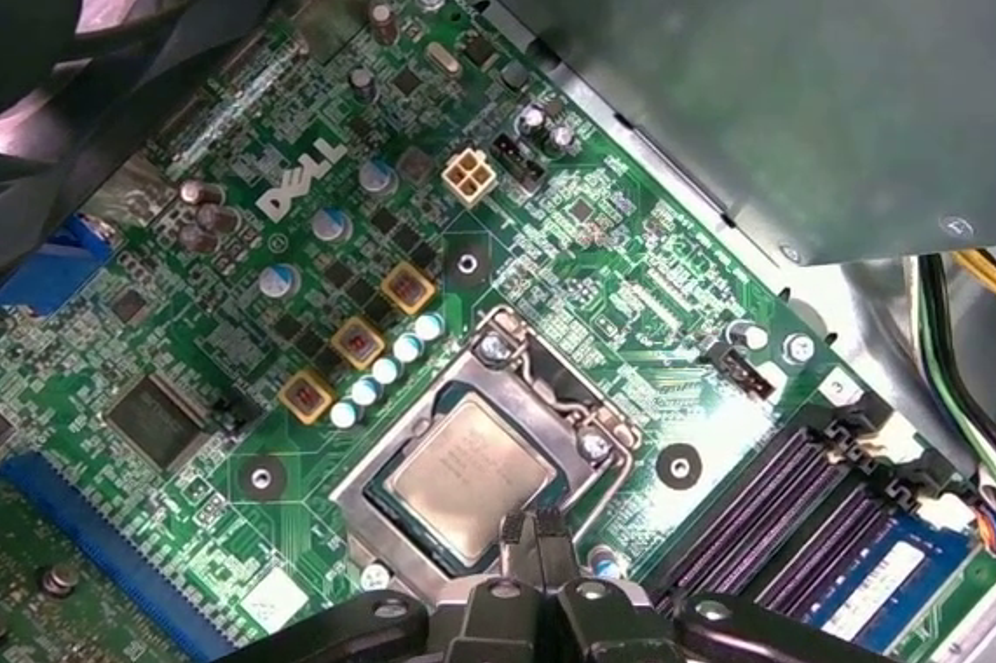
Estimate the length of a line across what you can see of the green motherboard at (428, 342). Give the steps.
Real size ~ 16.0 cm
Endpoints: (188, 599), (616, 142)
Size in the image = sqrt((616 - 188)**2 + (599 - 142)**2) = 626 px
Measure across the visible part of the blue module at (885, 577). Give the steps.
Real size ~ 1.8 cm
Endpoints: (860, 555), (921, 610)
Size in the image = sqrt((921 - 860)**2 + (610 - 555)**2) = 82 px
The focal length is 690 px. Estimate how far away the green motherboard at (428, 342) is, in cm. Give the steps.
Depth = focal length * real size / size in the image = 690 * 16.0 / 626 = 17.6 cm
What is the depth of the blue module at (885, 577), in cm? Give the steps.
Depth = focal length * real size / size in the image = 690 * 1.8 / 82 = 15.1 cm
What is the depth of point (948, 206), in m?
0.111
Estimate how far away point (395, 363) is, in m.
0.171
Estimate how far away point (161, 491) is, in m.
0.174
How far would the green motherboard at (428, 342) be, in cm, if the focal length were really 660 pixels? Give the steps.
Depth = focal length * real size / size in the image = 660 * 16.0 / 626 = 16.9 cm
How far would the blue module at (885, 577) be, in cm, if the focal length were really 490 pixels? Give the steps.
Depth = focal length * real size / size in the image = 490 * 1.8 / 82 = 10.8 cm
